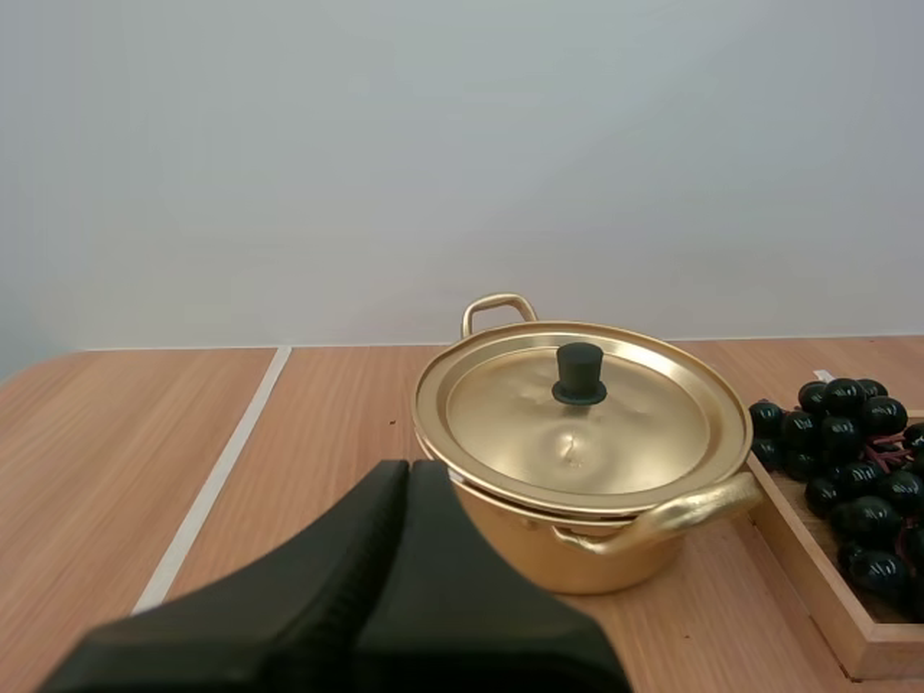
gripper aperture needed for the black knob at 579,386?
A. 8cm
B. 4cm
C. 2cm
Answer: C.
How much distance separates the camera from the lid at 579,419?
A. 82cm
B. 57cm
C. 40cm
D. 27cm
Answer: D.
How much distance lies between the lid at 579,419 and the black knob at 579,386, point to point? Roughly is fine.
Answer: 2cm
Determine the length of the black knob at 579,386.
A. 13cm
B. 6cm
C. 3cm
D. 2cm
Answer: C.
